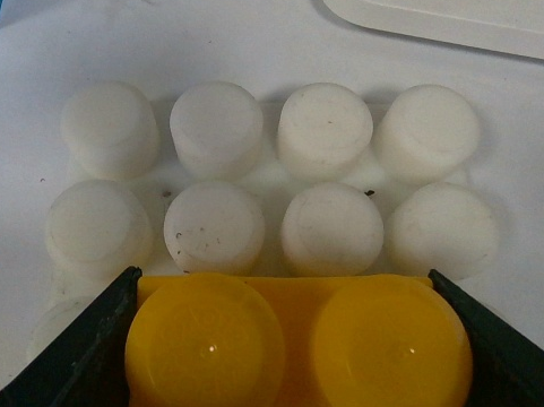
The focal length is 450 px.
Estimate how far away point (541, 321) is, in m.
0.12
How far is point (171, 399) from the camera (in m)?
0.07
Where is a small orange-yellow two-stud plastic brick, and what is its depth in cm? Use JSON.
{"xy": [233, 357], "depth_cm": 6.8}
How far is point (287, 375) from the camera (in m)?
0.08
